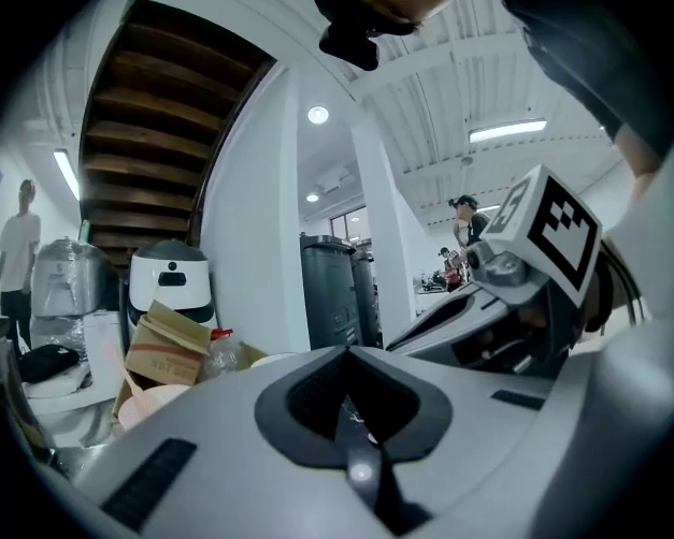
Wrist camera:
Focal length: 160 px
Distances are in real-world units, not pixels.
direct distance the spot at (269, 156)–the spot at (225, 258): 2.3ft
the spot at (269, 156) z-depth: 2.2ft
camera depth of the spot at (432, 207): 12.7ft
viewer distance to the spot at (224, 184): 3.6ft
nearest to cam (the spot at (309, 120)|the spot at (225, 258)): the spot at (225, 258)
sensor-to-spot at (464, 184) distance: 9.0ft
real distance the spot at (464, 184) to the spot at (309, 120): 11.8ft
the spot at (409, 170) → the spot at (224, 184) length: 9.1ft
